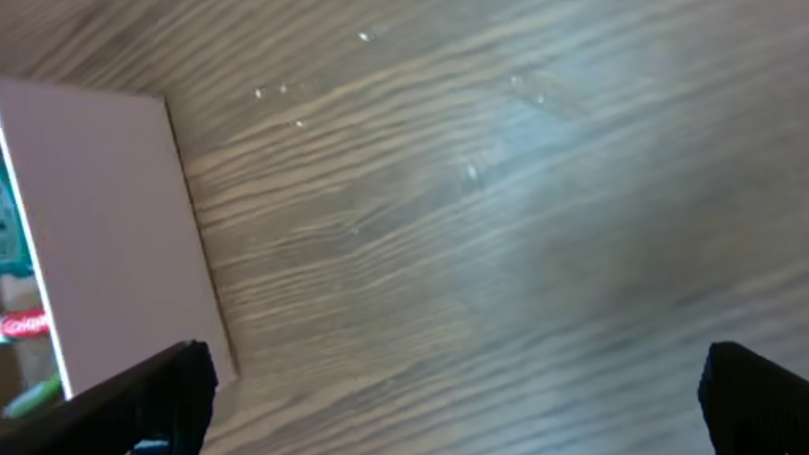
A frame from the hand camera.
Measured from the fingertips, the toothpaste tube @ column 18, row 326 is 15.1 inches away.
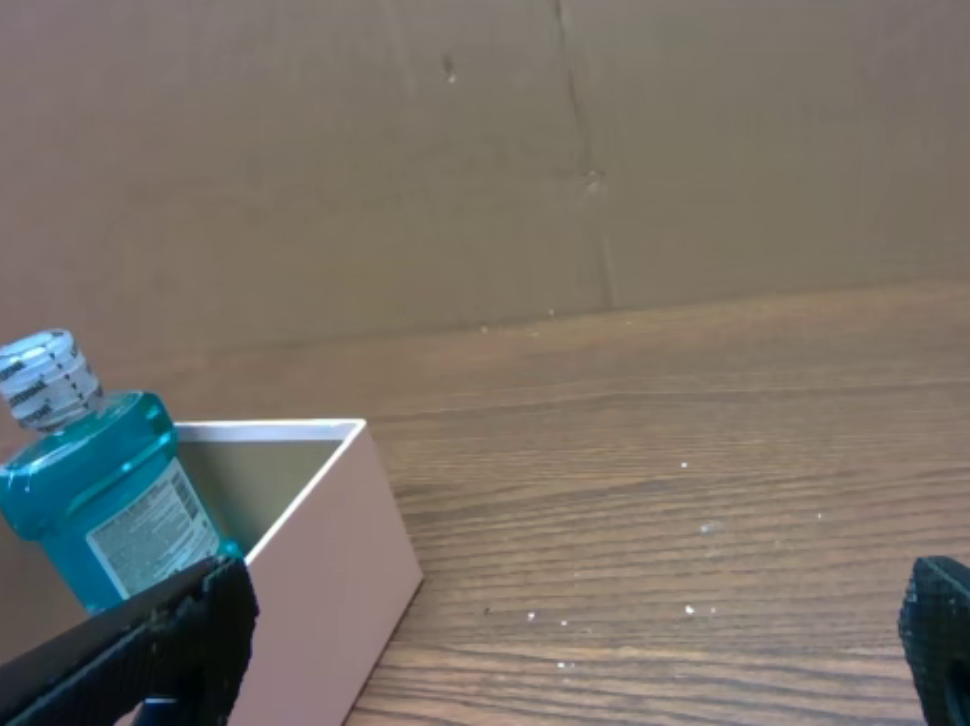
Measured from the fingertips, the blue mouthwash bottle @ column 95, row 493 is 11.2 inches away.
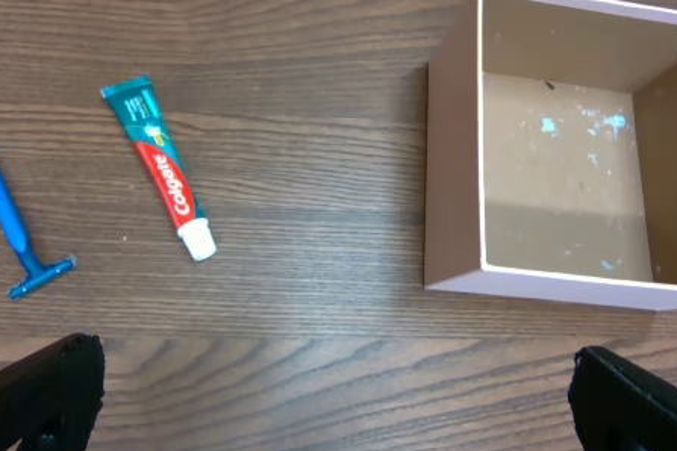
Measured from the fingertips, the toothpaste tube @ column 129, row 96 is 12.2 inches away.
